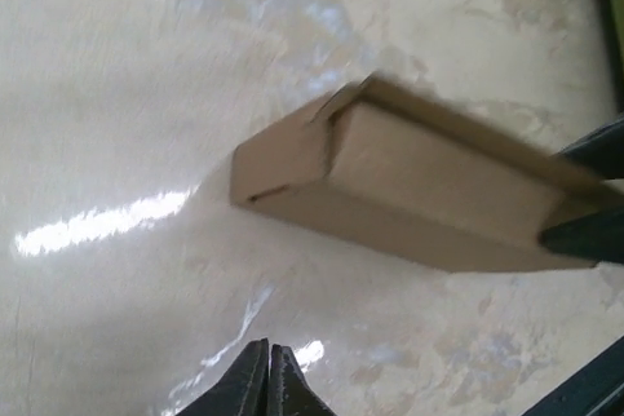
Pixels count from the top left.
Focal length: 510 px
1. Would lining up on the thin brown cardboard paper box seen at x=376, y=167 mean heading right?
yes
